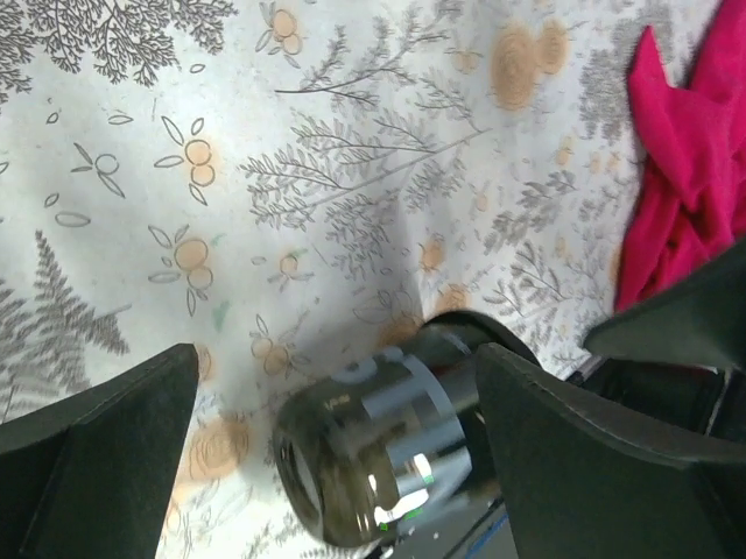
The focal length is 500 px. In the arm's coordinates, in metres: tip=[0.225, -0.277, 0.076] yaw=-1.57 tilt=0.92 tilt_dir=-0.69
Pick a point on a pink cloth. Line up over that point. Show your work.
Pink cloth: at (702, 198)
Where the gripper would land: (232, 304)
Offset right in the picture ~ 0.396 m
Offset up in the picture ~ 0.035 m
Picture right, in the arm's axes = (cos(yaw), sin(yaw)) = (cos(-1.57), sin(-1.57)) = (0.001, -1.000)
Picture up, in the arm's axes = (-sin(yaw), cos(yaw)) = (1.000, 0.001)
Move = offset right * picture right + offset up * picture up = 0.396 * (0.001, -1.000) + 0.035 * (1.000, 0.001) = (0.035, -0.396) m
New position = tip + move = (0.225, -0.277) + (0.035, -0.396) = (0.260, -0.673) m
Distance to move = sqrt(0.035**2 + (-0.396)**2) = 0.398 m
Lined up to begin with (within 0.02 m)? 0.398 >= 0.02, so no
